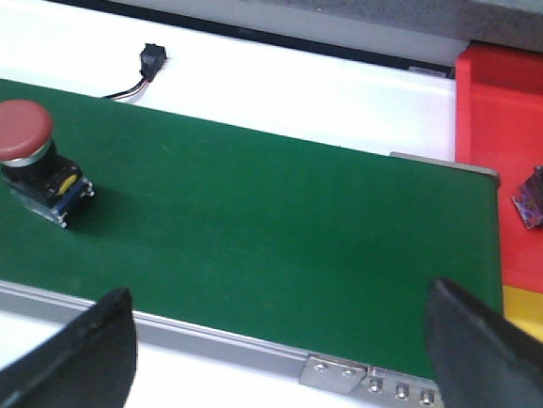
<question>Quick one: the spot at pixel (248,105) nearer the lens than the spot at pixel (391,161)?
[a] Yes
[b] No</question>
<answer>[b] No</answer>
<question>Quick one: the spot at pixel (524,274) nearer the lens than the spot at pixel (221,275)?
[a] No
[b] Yes</question>
<answer>[a] No</answer>
<question>Is the gap between the camera and the spot at pixel (480,270) smaller than 0.12 meters?
[a] Yes
[b] No</question>
<answer>[b] No</answer>
